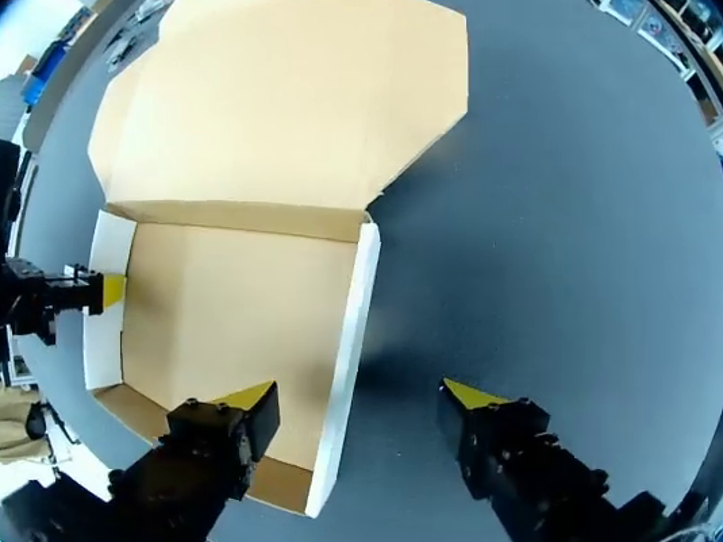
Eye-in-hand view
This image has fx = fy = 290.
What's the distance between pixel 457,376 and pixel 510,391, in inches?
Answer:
~1.3 in
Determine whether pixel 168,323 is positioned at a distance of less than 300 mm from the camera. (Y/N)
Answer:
Y
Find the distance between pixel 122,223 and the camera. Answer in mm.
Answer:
~164 mm
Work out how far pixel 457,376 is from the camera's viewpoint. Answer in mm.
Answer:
~134 mm
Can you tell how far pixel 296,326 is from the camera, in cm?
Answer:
~14.7 cm
